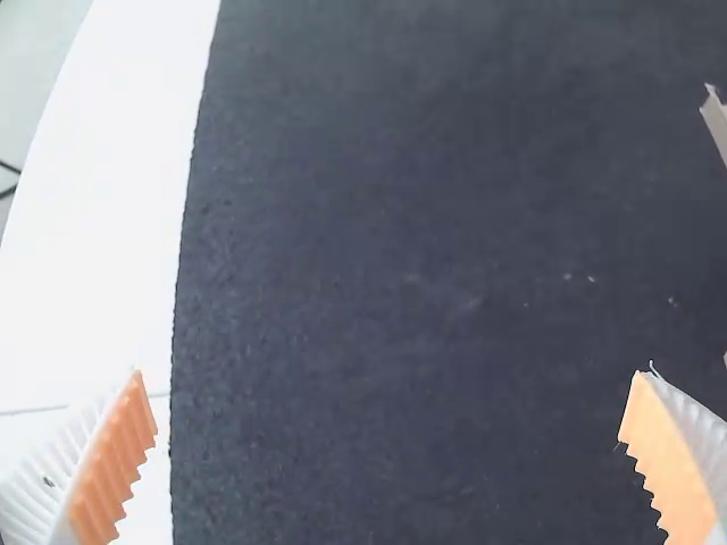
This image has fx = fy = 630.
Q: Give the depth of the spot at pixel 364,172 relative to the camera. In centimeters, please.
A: Looks like 49.5 cm.
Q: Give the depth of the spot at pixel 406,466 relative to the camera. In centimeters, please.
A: Roughly 37.0 cm from the viewpoint.
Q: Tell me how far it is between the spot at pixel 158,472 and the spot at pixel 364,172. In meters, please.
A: I get 0.282 m.
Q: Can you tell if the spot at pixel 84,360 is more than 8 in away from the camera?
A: yes
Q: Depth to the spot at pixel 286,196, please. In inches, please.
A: It's roughly 19.6 in from the lens.
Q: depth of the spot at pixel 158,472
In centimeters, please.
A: It's 39.5 cm away.
